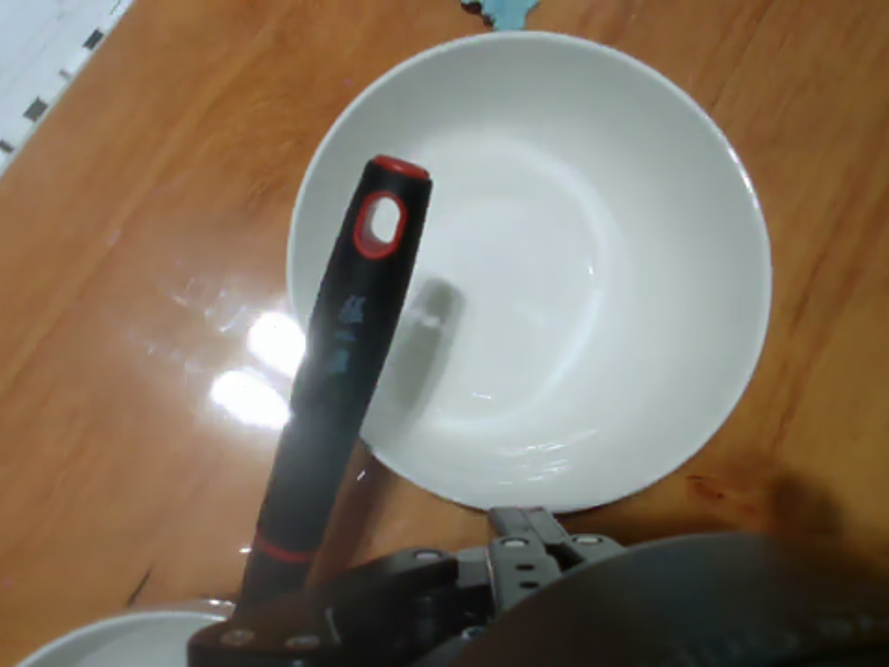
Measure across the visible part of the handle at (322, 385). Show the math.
Physical span ≈ 2.2 cm
Opposite edges: (297, 378), (368, 399)
Span in the image = √((368 - 297)² + (399 - 378)²) = 74 px
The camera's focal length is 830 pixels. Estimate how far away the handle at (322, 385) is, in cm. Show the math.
Distance from the camera = focal length × physical span / span in the image = 830 × 2.2 / 74 = 24.7 cm
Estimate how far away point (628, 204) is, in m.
0.37
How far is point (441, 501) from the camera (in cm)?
38.3
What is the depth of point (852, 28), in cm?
40.6
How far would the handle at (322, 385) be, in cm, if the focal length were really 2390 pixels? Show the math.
Distance from the camera = focal length × physical span / span in the image = 2390 × 2.2 / 74 = 71.1 cm
